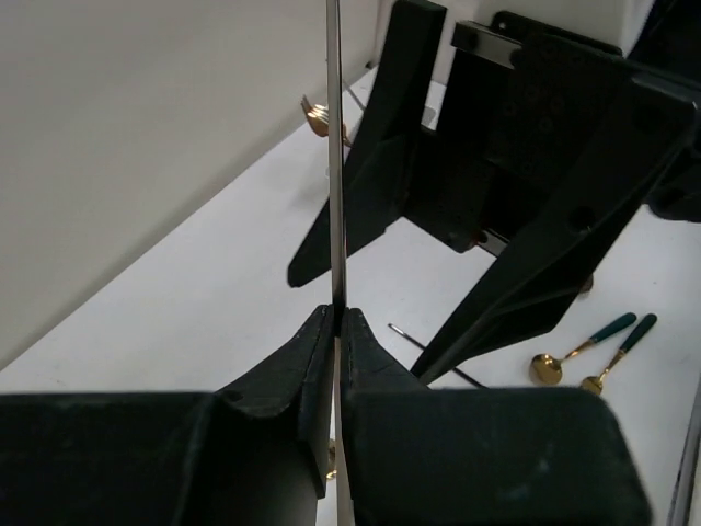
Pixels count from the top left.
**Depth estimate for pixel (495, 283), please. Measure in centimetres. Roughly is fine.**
14 centimetres.

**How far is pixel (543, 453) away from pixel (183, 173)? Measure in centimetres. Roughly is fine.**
64 centimetres.

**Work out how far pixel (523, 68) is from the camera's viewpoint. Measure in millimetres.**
157 millimetres.

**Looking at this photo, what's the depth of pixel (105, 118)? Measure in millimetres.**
452 millimetres.

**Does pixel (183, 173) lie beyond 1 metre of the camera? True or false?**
False.

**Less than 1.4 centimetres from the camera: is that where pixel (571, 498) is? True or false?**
False.

